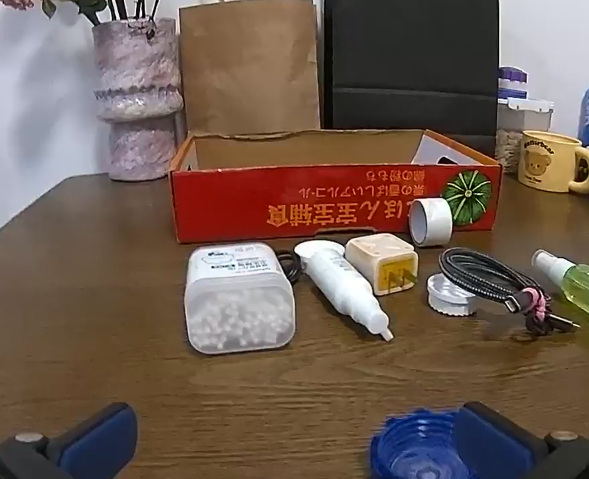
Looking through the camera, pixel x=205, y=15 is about 71.1 cm away.
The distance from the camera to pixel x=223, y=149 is 67.0 cm.
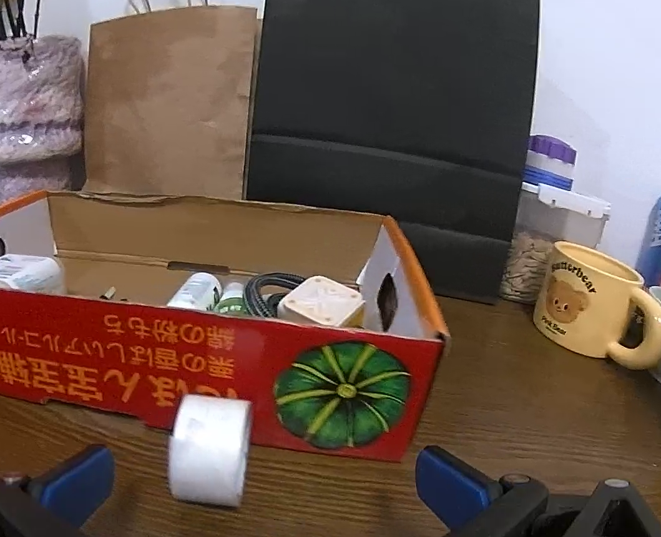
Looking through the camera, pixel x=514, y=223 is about 42.0 cm away.
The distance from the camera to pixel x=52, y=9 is 47.3 cm.
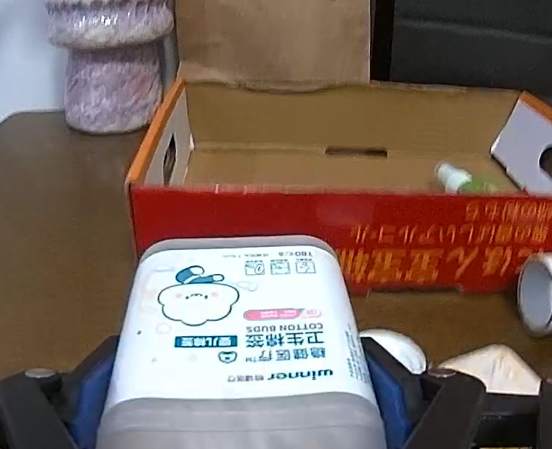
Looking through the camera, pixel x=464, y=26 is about 49.3 cm away.
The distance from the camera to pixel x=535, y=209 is 29.3 cm.
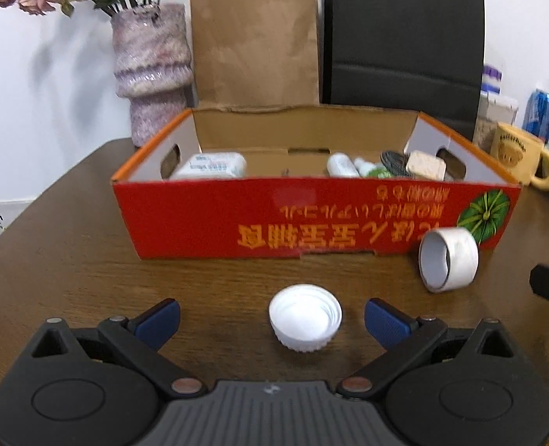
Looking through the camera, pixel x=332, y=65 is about 36.8 cm away.
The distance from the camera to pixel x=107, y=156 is 43.9 cm.
